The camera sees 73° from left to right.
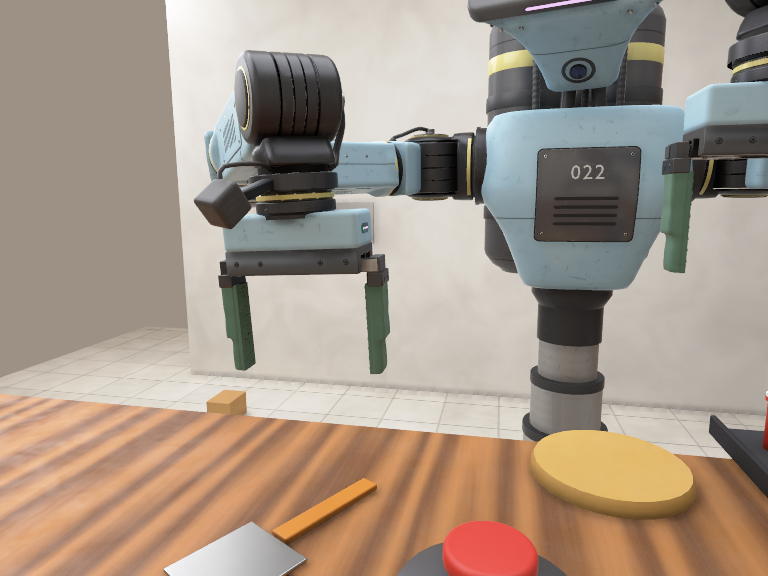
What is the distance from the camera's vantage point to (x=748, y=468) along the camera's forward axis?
49.1 cm

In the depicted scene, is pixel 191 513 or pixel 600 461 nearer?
pixel 191 513

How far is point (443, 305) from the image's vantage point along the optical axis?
118.96 inches

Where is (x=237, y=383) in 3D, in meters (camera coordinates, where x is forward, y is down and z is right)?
(3.285, 0.601, -0.922)

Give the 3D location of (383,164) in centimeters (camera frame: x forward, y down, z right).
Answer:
(78.2, -18.5, -0.1)

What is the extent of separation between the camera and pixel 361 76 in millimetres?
2916

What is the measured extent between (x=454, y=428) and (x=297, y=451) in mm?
2175

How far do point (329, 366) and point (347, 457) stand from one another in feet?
8.984

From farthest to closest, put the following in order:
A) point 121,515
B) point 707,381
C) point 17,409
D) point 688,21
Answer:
1. point 707,381
2. point 688,21
3. point 17,409
4. point 121,515

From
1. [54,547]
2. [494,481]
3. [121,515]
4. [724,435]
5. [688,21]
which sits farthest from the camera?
[688,21]

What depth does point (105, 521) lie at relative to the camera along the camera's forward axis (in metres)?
0.430

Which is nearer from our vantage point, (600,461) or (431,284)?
(600,461)

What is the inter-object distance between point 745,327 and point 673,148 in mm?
2858

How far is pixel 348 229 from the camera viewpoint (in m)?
0.391

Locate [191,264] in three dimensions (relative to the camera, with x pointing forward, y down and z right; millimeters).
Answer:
(3335, -150, -1231)

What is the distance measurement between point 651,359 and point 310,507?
9.246 feet

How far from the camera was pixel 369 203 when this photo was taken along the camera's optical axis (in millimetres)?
3010

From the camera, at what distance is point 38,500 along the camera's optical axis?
462mm

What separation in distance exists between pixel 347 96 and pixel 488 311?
1.457 metres

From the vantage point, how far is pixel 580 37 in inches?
27.56

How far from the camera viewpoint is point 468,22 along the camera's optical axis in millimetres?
2751

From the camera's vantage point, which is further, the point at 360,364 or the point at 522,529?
the point at 360,364

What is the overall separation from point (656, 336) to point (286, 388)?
212.4cm
